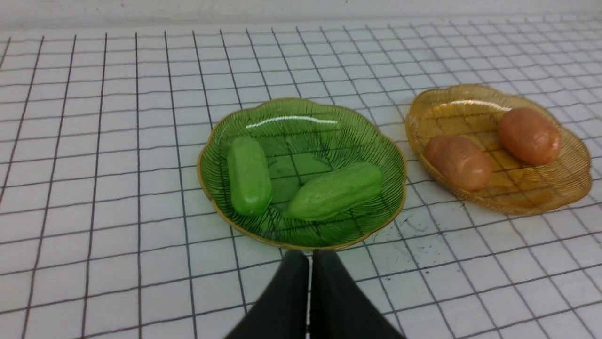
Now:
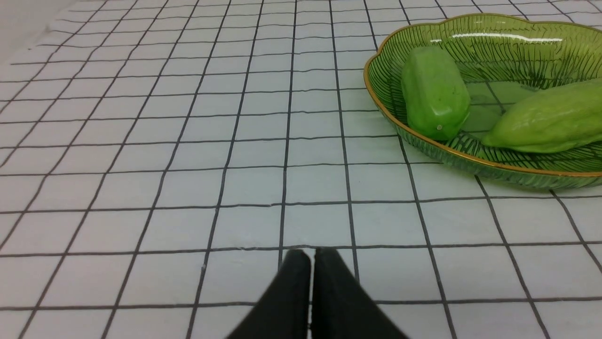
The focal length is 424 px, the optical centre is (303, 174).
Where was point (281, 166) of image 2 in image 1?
[135, 253]
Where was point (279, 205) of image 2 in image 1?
[136, 289]
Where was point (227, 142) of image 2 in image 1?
[87, 232]
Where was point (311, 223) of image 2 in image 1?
[162, 300]
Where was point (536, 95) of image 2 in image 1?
[312, 184]
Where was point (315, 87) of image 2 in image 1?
[160, 166]
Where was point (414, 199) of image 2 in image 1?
[236, 268]
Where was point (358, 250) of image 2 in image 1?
[197, 317]
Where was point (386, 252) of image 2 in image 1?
[216, 315]
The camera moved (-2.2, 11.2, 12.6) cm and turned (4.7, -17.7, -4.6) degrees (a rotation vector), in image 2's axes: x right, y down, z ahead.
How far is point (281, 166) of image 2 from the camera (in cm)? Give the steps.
In image 1: (135, 253)
Lens distortion: small
With the camera's turn undone = (135, 253) rotated by (-4.7, 17.7, 4.6) degrees = (266, 275)
Disparity in y = 275 − 166 = 109 px
Pixels from centre = 275 − 174 = 101 px
Depth = (focal length × move down − pixels from centre × move ahead) / disparity = (424 × 11.2 − 101 × 12.6) / 109 = (4748.8 − 1272.6) / 109 = 3476.2 / 109 = 31.9 cm
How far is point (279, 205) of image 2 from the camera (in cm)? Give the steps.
In image 1: (136, 289)
Lens distortion: small
With the camera's turn undone = (136, 289) rotated by (-4.7, 17.7, 4.6) degrees = (263, 310)
Disparity in y = 310 − 205 = 105 px
Pixels from centre = 310 − 174 = 136 px
Depth = (focal length × move down − pixels from centre × move ahead) / disparity = (424 × 11.2 − 136 × 12.6) / 105 = (4748.8 − 1713.6) / 105 = 3035.2 / 105 = 28.9 cm
